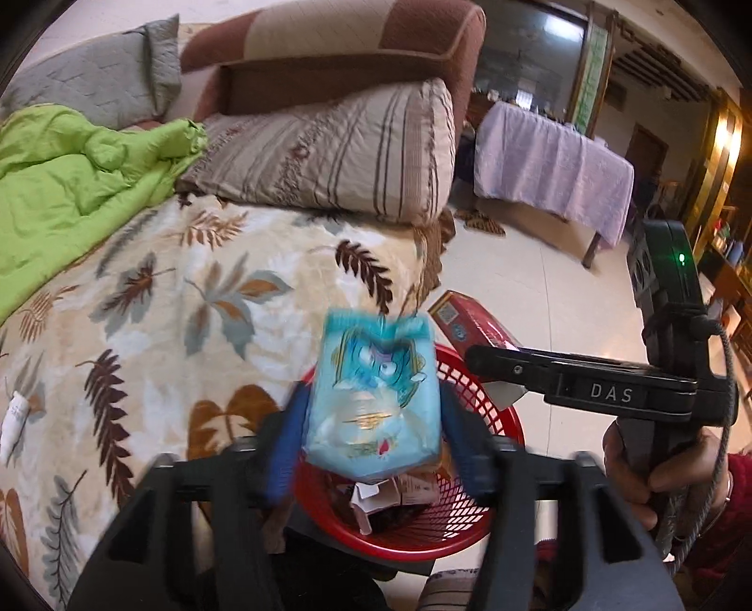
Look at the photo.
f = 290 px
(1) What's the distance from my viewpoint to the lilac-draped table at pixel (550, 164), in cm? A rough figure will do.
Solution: 127cm
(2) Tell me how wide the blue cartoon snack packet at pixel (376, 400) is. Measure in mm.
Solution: 48mm
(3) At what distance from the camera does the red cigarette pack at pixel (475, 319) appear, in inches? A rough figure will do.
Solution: 7in
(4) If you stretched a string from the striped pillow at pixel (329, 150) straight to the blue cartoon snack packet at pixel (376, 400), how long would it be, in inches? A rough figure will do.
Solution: 19in
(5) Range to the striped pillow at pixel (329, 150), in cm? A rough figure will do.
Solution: 45cm
